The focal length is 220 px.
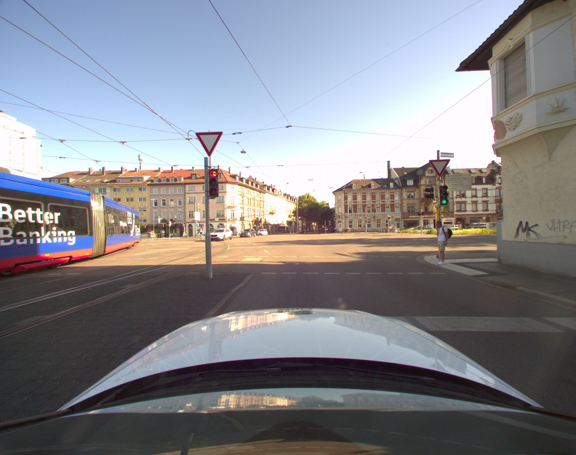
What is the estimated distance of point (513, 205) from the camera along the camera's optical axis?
283 inches

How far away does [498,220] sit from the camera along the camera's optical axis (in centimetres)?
770

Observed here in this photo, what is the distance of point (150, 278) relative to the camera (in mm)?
6411

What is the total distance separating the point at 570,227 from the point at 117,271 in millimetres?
13753

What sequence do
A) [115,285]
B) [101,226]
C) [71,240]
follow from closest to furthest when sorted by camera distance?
1. [115,285]
2. [71,240]
3. [101,226]

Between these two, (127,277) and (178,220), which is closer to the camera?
(127,277)

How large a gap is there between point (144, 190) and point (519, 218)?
247 ft

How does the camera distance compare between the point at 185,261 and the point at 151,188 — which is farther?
the point at 151,188

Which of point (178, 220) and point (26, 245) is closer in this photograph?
point (26, 245)

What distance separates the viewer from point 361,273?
6949 millimetres

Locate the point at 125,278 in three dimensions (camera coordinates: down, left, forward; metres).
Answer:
(1.54, 4.90, 6.36)

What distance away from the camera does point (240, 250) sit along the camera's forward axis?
13962 millimetres

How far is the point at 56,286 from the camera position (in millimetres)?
5575

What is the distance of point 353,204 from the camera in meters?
57.5

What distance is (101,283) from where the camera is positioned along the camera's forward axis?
5.84 meters

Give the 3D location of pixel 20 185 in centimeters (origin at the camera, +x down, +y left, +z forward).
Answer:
(-132, 881, 700)

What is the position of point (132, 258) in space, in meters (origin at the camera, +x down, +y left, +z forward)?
(1.65, 8.42, 11.38)

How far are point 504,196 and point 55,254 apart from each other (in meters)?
16.5

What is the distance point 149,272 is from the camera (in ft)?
23.7

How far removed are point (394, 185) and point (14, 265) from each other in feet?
208

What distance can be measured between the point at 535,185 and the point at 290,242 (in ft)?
52.7

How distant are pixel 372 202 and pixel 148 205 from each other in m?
60.5

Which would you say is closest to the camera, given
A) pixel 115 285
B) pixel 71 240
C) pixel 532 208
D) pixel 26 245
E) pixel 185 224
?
pixel 115 285
